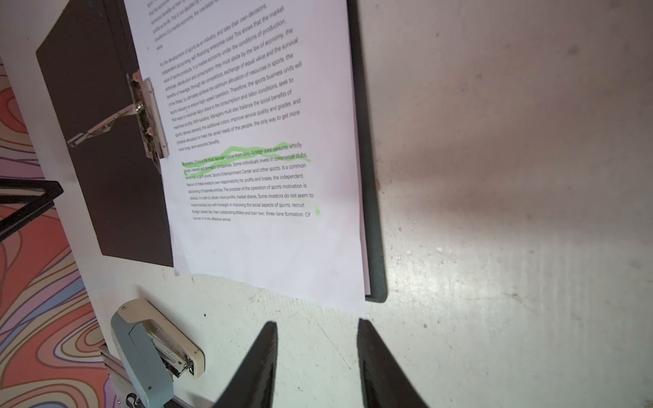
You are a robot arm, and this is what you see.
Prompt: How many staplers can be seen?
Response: There is one stapler.

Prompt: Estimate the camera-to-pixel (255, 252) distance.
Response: about 0.205 metres

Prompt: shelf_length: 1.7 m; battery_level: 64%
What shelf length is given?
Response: 1.7 m

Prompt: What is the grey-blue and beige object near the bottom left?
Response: a stapler

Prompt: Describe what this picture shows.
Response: A printed page with green highlighting lies on an open dark clip folder on a pale surface, with a stapler and a colorful swirly pattern to the left and two dark gripper fingers at the bottom.

